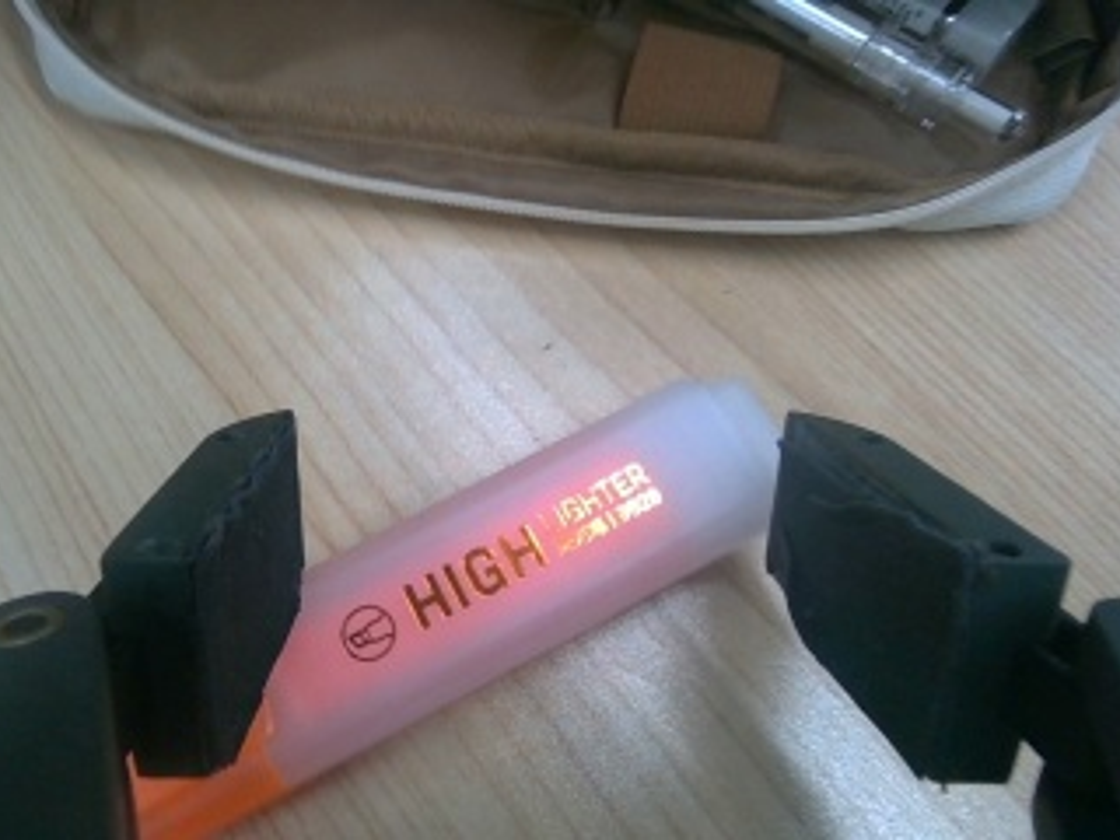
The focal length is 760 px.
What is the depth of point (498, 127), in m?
0.139
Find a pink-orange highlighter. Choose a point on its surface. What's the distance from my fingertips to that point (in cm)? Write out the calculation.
Where the fingertips would meet: pixel (531, 463), depth ≈ 11.2 cm
Pink-orange highlighter: pixel (495, 575), depth ≈ 10.1 cm
Ahead = object depth − fingertip depth = 10.1 − 11.2 = -1.1 cm
Right of the fingertips ≈ -0.6 cm
Down from the fingertips ≈ 1.4 cm
Distance = √(ahead² + right² + down²) = √((-1.1)² + (-0.6)² + 1.4²) = 1.9 cm
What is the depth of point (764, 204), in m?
0.131
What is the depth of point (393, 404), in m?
0.127
